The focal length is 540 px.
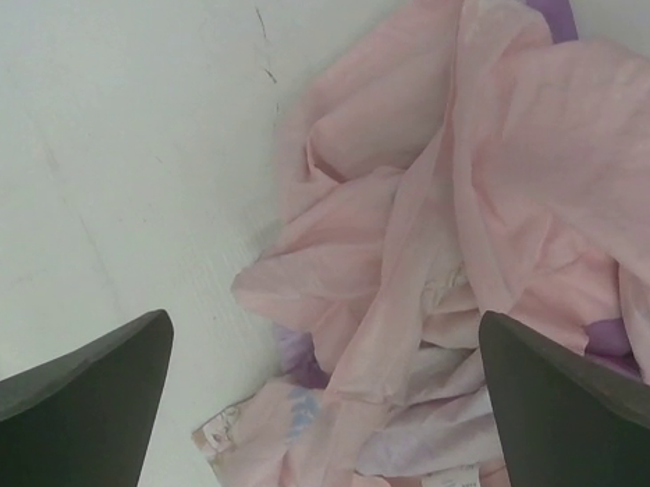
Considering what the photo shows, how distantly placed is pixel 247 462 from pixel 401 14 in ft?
1.152

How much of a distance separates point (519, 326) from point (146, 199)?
1.274ft

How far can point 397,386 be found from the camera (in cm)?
38.1

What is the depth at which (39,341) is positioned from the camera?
0.516 meters

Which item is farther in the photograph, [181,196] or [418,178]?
[181,196]

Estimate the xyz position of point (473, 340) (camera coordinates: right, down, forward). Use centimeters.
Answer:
(10.5, 6.8, 38.0)

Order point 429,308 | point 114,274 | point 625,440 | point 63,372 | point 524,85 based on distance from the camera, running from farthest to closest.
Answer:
point 114,274 → point 429,308 → point 524,85 → point 63,372 → point 625,440

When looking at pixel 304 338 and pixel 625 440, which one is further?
pixel 304 338

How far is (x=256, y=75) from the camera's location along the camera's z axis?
0.415 meters

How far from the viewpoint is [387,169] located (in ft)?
1.201

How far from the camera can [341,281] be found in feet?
1.216

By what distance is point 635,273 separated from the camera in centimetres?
26.6

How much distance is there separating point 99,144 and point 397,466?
357 millimetres

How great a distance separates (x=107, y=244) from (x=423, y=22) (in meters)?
0.317

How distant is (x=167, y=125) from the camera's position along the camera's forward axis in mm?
443

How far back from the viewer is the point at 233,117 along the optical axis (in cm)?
42.6

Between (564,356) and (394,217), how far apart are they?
248mm

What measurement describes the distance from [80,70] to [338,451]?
0.372 m

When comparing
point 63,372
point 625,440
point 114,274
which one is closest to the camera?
point 625,440

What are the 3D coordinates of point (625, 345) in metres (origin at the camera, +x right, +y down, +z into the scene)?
(0.180, 0.061, 0.321)

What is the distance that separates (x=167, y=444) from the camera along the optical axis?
1.618ft

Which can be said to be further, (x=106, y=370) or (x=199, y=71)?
(x=199, y=71)

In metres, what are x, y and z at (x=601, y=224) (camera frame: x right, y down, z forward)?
(0.136, -0.009, 0.266)
